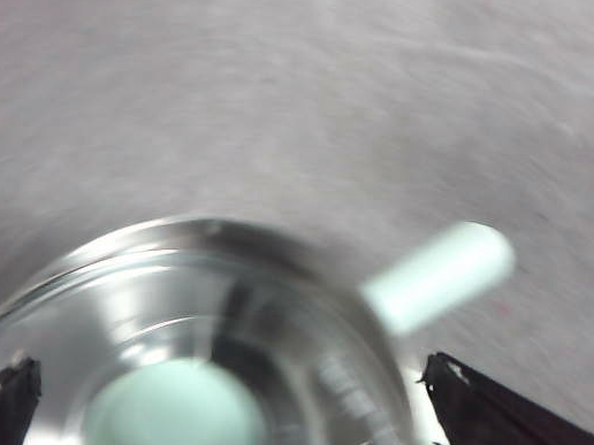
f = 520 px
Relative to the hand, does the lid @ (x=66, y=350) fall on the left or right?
left
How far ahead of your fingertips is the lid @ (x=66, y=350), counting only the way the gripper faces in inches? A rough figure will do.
3
